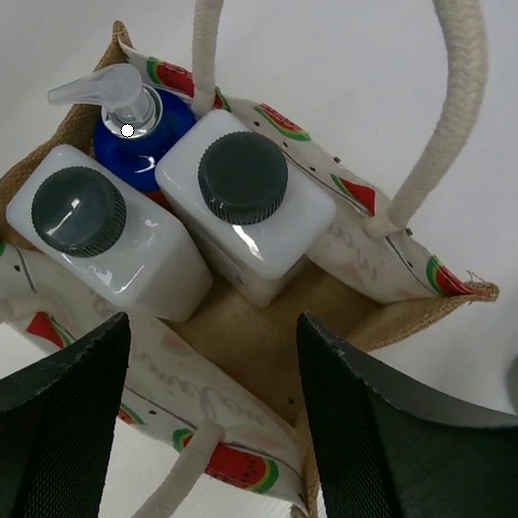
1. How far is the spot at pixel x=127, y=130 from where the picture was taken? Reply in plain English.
The photo places the spot at pixel x=127, y=130 at a depth of 18.9 centimetres.
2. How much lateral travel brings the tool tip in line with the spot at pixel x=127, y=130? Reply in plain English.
The horizontal offset in the image from the tool tip to the spot at pixel x=127, y=130 is 3.8 centimetres left.
